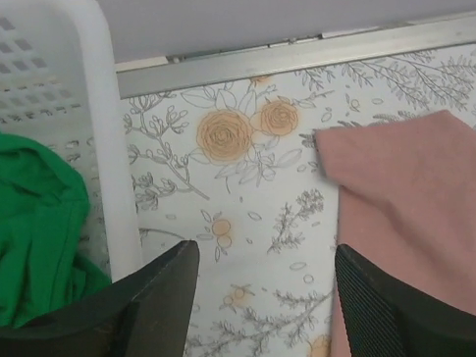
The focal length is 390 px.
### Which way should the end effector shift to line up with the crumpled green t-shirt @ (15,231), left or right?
left

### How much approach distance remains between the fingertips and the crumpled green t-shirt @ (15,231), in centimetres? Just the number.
5.2

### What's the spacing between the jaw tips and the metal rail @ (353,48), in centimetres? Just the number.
20.6

